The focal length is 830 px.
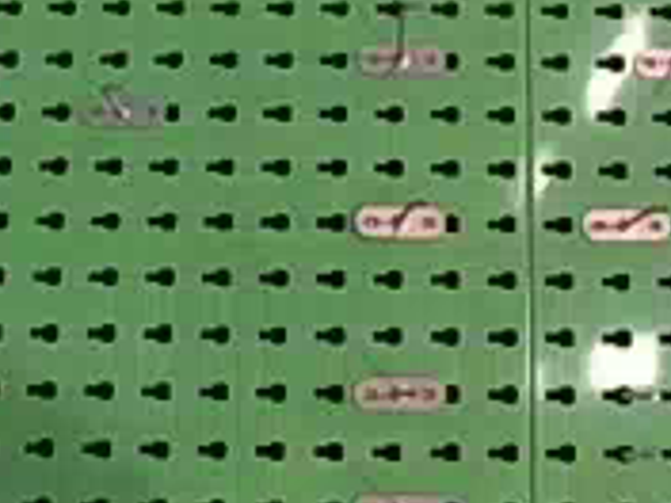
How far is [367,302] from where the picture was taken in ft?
2.368

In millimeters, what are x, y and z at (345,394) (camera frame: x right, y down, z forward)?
(9, 129, 730)

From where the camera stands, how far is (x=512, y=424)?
2.287 ft

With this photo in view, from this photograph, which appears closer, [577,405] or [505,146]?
[577,405]

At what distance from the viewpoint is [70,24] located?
2.560 feet

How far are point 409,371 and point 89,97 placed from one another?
14.96 inches

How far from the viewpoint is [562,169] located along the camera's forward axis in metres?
0.763

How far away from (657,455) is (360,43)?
45.0 centimetres

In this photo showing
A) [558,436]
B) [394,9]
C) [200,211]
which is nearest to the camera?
[558,436]

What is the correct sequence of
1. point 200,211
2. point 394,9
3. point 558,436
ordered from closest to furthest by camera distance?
point 558,436 → point 200,211 → point 394,9

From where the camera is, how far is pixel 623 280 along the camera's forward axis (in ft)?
2.379

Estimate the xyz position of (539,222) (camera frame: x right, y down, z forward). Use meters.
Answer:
(0.181, -0.024, 0.730)

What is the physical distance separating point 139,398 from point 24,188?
216 millimetres

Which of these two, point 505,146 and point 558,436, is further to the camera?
point 505,146

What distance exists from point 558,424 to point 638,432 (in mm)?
70

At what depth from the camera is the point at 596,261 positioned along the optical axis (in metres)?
0.721

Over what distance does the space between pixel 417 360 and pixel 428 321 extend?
0.035m

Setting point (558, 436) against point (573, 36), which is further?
point (573, 36)

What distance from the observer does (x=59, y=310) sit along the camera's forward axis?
2.392ft

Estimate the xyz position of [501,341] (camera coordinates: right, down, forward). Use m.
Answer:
(0.150, 0.081, 0.733)

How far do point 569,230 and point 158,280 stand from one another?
377mm

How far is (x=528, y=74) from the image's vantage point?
755 mm

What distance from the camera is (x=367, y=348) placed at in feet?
2.342
